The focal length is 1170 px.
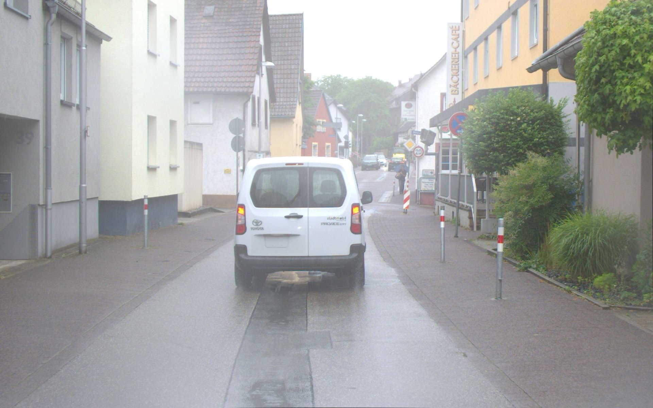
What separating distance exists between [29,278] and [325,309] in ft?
16.7

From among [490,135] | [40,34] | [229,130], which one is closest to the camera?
[40,34]

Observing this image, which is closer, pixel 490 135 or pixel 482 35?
pixel 490 135

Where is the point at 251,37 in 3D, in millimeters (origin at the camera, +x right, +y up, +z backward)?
(-3288, 7282, -52598)

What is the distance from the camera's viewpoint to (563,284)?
15.6 m

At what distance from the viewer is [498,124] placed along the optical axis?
25424mm

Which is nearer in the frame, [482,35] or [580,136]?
[580,136]

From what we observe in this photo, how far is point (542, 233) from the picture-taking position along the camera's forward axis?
19154mm

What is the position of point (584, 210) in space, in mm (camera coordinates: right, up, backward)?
(4343, -186, -19470)

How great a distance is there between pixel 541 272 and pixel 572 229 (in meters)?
1.07

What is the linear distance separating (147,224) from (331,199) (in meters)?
13.4

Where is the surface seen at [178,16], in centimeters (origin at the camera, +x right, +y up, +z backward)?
(-387, 481, -3081)

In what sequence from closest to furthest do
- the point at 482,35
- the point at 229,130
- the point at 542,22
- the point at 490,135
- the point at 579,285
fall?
the point at 579,285
the point at 490,135
the point at 542,22
the point at 482,35
the point at 229,130

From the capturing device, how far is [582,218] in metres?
19.7

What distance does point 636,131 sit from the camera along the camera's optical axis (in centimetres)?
1392

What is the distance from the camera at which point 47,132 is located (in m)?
19.8

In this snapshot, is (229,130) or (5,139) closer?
(5,139)

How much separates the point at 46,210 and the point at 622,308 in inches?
421

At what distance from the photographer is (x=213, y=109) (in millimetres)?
51317

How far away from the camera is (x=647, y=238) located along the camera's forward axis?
632 inches

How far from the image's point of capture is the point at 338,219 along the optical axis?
49.3ft

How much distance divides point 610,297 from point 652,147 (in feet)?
6.01

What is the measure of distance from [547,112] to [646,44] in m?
12.0
